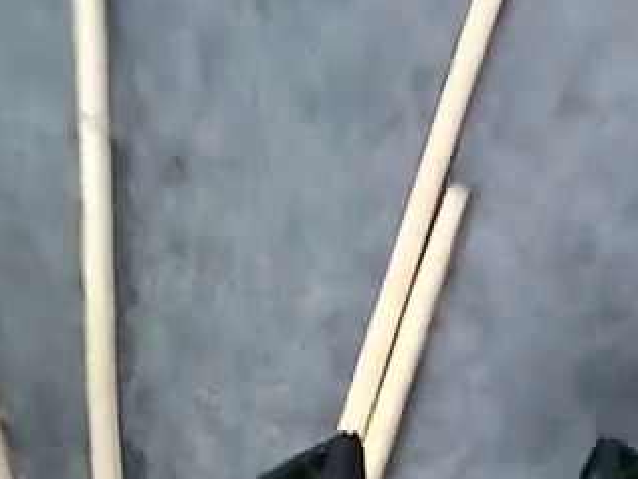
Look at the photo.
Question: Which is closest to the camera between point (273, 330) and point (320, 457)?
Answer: Point (320, 457) is closest.

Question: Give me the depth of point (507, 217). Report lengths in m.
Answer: I'd estimate 0.190 meters.

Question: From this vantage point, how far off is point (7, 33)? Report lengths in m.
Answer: About 0.206 meters from the camera.

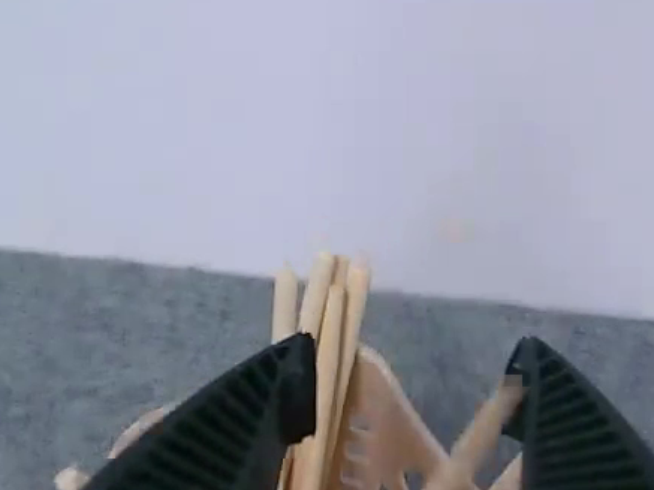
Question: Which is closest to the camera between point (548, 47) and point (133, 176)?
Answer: Point (548, 47) is closest.

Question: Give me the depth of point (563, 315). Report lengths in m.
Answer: I'd estimate 0.403 meters.

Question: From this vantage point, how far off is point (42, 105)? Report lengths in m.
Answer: About 0.357 meters from the camera.

